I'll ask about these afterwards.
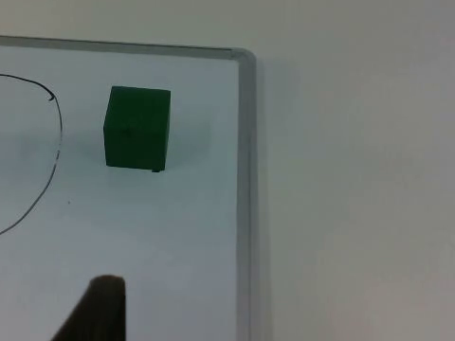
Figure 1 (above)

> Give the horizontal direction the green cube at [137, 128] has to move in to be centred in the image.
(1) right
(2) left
1
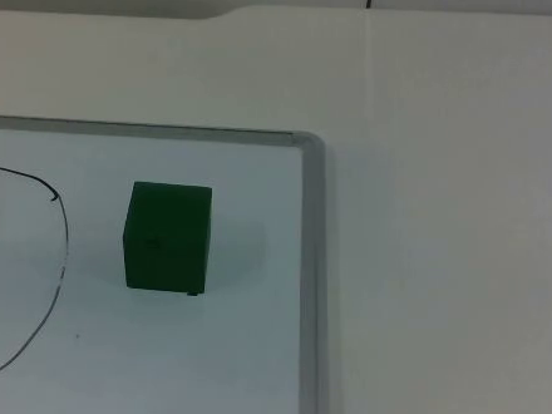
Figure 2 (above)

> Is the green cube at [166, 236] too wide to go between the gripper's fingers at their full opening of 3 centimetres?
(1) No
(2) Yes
2
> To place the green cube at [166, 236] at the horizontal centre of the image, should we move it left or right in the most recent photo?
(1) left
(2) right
2
